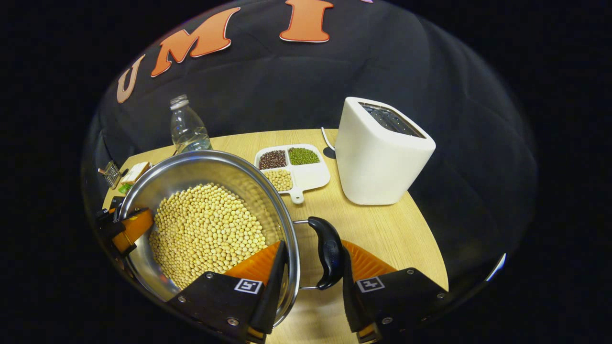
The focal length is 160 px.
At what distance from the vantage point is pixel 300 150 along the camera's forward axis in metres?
0.36

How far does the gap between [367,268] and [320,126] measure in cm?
54.8

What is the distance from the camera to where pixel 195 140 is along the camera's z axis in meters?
0.18

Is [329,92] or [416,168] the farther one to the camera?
[329,92]

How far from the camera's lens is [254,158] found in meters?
0.36

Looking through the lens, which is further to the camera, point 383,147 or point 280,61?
point 280,61

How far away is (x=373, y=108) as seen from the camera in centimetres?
26.8

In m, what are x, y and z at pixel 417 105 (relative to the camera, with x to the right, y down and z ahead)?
(0.483, -0.348, 0.469)

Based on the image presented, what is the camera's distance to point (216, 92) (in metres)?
0.37

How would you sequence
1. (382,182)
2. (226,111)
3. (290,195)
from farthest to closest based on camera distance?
(226,111) > (290,195) > (382,182)

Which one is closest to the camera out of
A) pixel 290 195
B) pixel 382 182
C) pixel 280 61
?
pixel 382 182

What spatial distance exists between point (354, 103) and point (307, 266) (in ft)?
1.02

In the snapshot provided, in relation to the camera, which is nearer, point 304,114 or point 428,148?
point 428,148

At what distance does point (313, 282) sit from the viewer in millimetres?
157

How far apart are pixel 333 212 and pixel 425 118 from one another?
0.69 metres

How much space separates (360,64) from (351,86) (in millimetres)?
106

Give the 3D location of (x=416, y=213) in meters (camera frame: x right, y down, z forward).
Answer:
(0.220, 0.087, 0.241)

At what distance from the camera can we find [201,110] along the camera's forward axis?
0.40 metres

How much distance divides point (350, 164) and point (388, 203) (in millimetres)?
111

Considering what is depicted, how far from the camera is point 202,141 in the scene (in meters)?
0.20

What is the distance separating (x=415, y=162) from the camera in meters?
0.17

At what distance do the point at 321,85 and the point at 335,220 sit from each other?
0.46 m

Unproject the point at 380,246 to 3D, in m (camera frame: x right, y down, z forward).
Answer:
(0.116, 0.126, 0.197)
